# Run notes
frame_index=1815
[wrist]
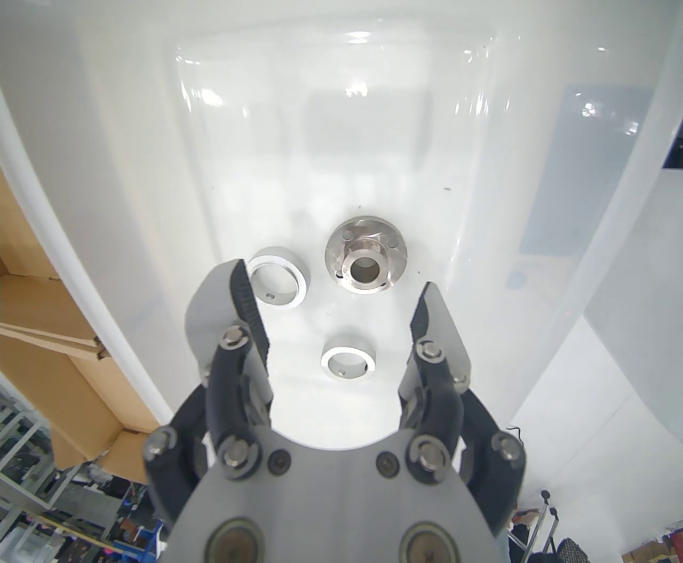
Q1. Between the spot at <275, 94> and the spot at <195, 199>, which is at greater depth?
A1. The spot at <195, 199>

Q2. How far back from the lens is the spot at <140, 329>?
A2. 20.6 centimetres

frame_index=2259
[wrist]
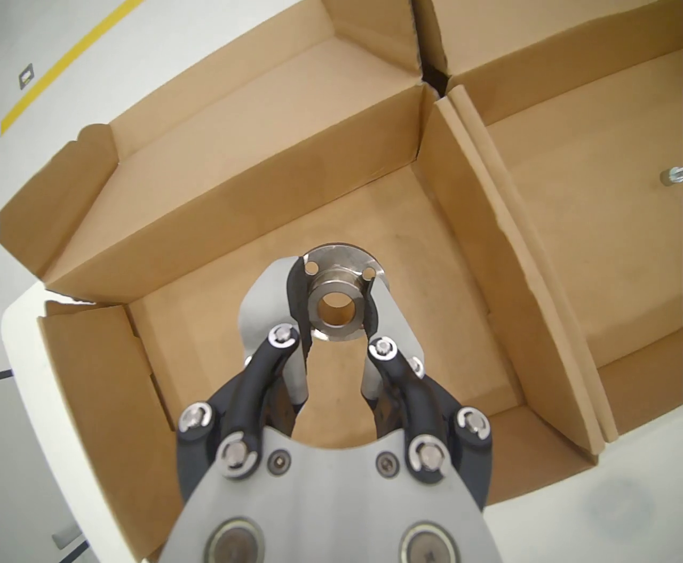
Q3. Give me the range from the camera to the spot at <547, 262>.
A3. 12.2 centimetres

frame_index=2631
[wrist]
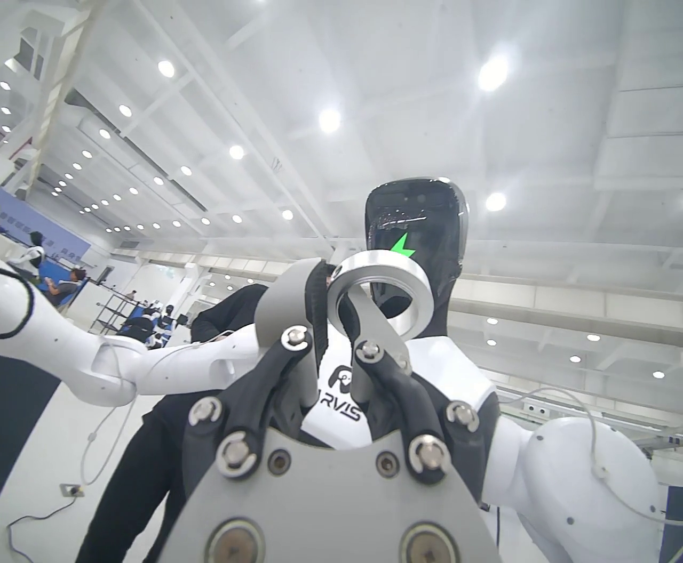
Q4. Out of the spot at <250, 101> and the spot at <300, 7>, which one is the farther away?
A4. The spot at <250, 101>

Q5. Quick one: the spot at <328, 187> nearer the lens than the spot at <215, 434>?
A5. No

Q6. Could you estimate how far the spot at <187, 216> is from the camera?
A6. 682.6 centimetres

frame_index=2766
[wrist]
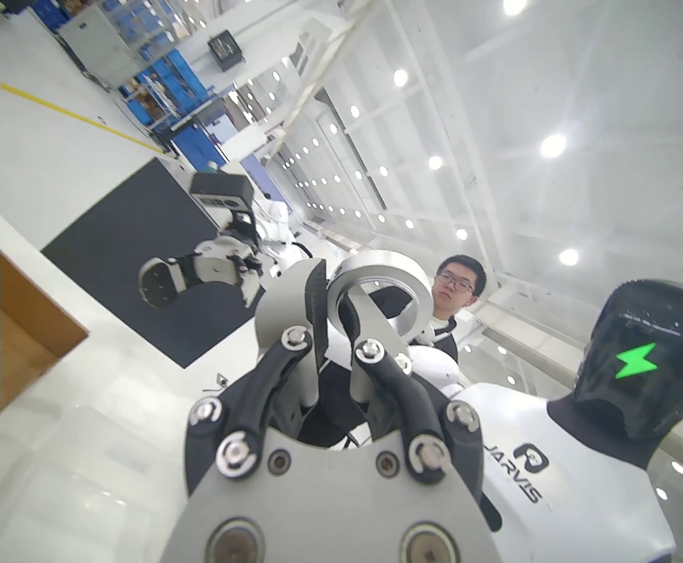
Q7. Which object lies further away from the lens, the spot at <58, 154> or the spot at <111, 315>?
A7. The spot at <58, 154>

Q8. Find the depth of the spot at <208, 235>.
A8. 104.1 centimetres

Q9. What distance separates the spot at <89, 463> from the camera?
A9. 30.6 centimetres

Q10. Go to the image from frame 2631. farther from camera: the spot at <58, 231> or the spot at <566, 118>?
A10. The spot at <58, 231>

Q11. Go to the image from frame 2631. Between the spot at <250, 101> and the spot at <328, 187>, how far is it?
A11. 176.4 centimetres

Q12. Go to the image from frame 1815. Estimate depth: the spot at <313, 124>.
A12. 14.2 centimetres

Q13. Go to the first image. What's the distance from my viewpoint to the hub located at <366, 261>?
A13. 16.1 centimetres

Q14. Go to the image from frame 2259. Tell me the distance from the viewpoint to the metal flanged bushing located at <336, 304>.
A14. 13.3 centimetres

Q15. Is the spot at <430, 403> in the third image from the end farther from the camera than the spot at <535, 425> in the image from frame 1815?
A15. No

